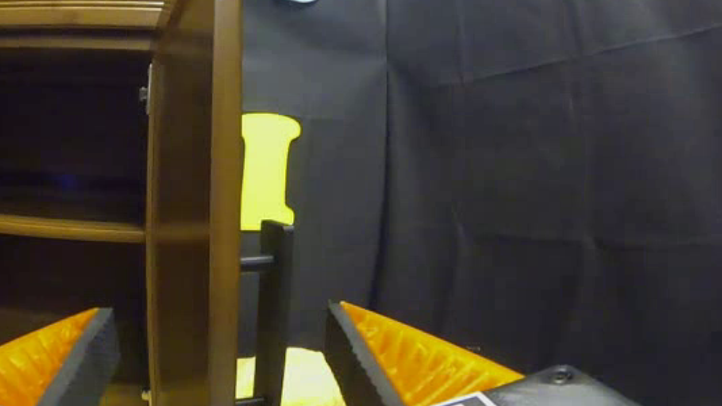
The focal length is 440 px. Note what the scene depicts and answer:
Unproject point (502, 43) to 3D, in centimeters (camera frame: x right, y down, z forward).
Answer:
(33.5, -36.5, 87.3)

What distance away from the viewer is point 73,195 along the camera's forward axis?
57.9 centimetres

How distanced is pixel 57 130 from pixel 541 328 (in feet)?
3.29

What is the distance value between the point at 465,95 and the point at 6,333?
1094 mm

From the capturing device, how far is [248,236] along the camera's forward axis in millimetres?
1062

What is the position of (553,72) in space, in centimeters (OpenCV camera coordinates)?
(40.2, -25.7, 77.7)

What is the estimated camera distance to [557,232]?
79.3 centimetres

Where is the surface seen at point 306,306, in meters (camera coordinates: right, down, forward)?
(-0.135, 0.330, 1.187)

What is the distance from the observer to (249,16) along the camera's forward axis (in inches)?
39.27

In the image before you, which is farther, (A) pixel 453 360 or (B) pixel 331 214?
(B) pixel 331 214

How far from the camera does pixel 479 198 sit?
96.3cm

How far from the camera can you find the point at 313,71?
1.10m

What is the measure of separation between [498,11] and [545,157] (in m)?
0.38

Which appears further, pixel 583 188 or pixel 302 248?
pixel 302 248

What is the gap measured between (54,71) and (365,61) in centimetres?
87.6

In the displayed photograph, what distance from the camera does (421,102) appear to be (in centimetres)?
110.5

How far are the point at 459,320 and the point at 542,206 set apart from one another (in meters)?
0.37

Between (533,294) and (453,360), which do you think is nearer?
(453,360)

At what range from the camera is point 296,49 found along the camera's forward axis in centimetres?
106.9

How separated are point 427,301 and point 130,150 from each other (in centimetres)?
81.6

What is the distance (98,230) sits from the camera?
0.39 meters

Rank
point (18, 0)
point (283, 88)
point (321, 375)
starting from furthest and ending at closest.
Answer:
point (283, 88)
point (321, 375)
point (18, 0)

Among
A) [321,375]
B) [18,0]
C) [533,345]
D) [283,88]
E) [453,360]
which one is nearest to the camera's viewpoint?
[453,360]
